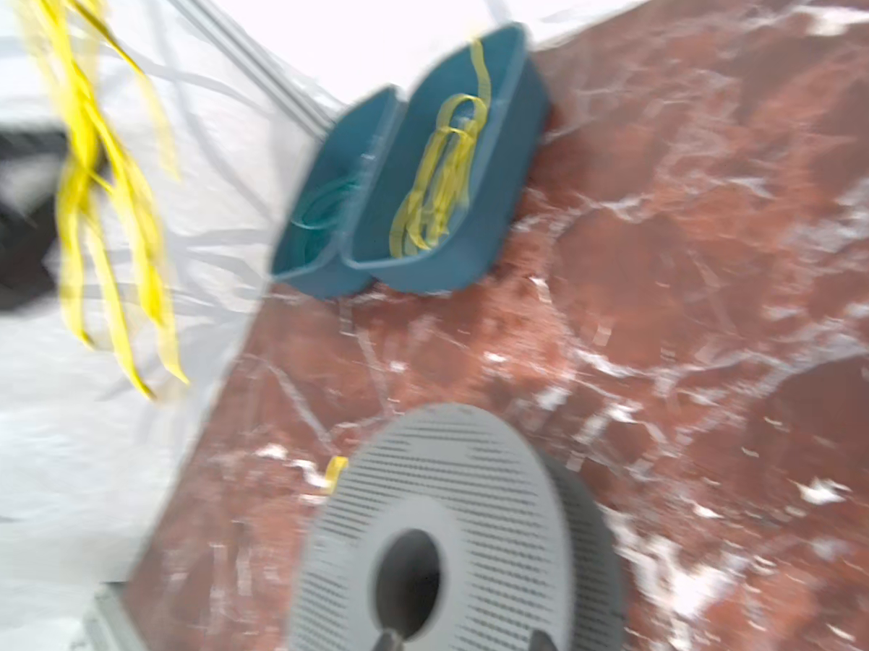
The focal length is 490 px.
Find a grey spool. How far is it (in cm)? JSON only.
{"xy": [454, 516], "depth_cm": 26.8}
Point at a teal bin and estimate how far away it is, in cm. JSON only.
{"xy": [444, 269], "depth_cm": 41.3}
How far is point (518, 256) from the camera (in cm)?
42.1
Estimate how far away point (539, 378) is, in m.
0.354
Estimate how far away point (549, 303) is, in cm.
37.6
